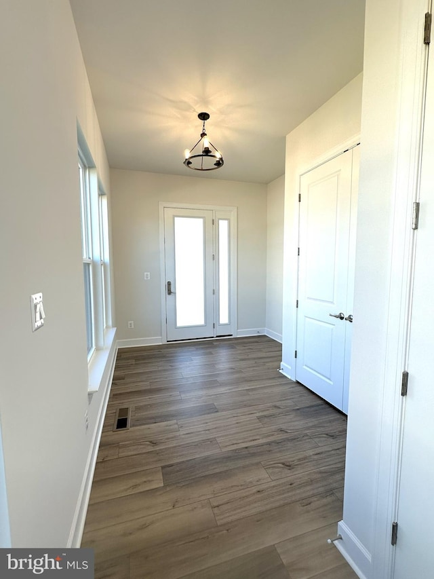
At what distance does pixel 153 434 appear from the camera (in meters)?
2.08

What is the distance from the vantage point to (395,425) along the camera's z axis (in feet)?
3.28

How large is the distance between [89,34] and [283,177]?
11.0ft

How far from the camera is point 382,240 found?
1.04 m

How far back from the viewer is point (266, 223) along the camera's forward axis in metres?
4.89

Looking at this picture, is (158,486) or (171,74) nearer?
(158,486)

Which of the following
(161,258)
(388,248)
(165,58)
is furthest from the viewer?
(161,258)

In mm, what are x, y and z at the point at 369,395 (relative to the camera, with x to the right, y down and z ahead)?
(678, 469, 1114)

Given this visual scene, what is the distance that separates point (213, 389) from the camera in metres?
2.82

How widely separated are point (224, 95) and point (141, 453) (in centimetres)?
306

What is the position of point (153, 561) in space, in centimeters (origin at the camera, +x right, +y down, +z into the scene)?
(-30, 127, 117)

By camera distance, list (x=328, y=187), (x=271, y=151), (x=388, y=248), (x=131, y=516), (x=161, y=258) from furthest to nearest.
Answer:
1. (x=161, y=258)
2. (x=271, y=151)
3. (x=328, y=187)
4. (x=131, y=516)
5. (x=388, y=248)

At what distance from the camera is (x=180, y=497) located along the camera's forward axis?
1.50 m

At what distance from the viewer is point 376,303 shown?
3.52ft

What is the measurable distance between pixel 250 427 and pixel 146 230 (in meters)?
3.37

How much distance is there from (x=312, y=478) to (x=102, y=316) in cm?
229

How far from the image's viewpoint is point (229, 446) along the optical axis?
1922 millimetres

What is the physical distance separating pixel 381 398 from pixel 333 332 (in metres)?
1.46

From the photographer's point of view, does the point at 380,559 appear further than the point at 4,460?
Yes

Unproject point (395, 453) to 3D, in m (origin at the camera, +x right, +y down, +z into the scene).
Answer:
(0.71, 0.65, 1.00)

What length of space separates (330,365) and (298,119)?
8.49 ft

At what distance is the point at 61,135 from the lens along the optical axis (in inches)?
48.1
